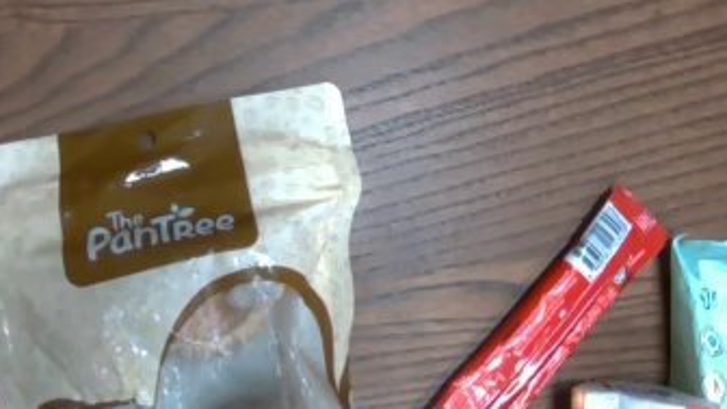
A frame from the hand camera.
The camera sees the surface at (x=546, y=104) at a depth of 12in.
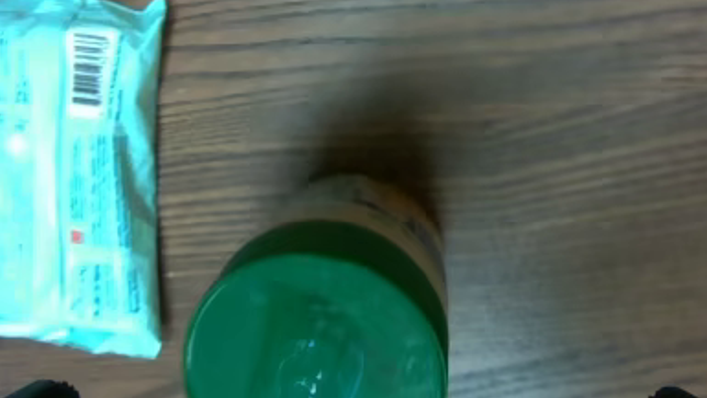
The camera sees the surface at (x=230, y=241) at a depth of 9in.
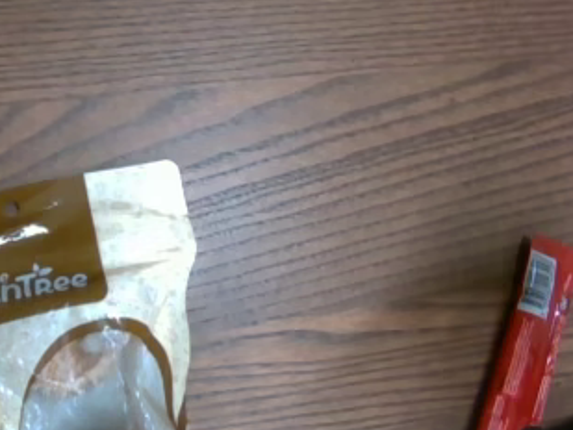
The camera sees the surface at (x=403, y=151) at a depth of 13in.
